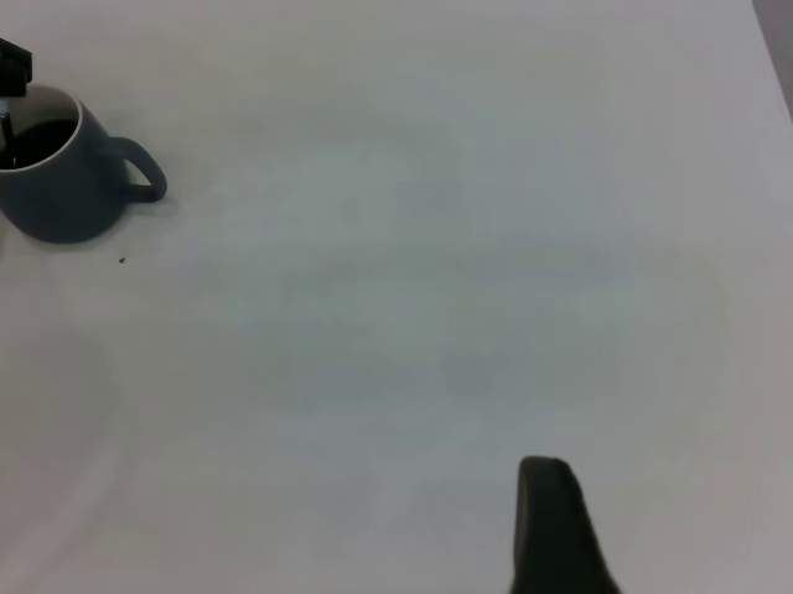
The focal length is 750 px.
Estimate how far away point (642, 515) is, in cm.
45.2
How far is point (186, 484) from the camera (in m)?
0.479
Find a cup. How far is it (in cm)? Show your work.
Position in the image: (67, 197)
Endpoints: (24, 233), (102, 127)
Apparent size = √((102 - 24)² + (233 - 127)²) = 132 px
Physical size ≈ 9.6 cm
Depth = focal length · physical size / apparent size = 750 · 9.6 / 132 = 54.5 cm
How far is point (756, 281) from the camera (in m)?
0.532
